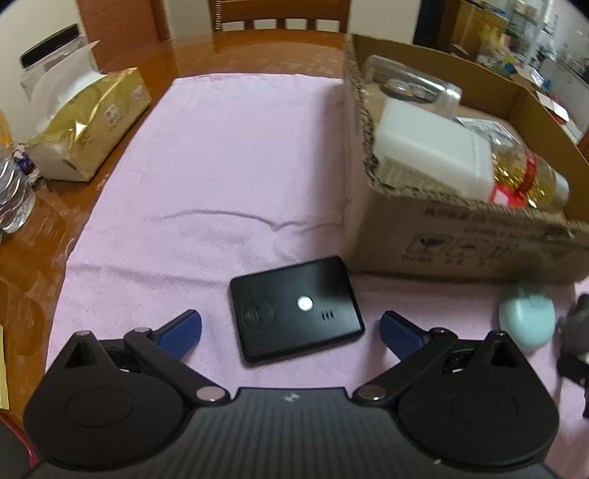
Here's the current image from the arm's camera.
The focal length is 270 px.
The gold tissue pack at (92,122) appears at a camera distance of 18.6 cm.
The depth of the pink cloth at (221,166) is 20.8 cm.
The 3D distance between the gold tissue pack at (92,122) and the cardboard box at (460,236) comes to 29.9 cm.
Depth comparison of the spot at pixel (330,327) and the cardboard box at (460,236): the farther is the spot at pixel (330,327).
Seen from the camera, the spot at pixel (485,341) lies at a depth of 7.7 cm.
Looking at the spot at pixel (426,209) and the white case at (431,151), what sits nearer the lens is the spot at pixel (426,209).
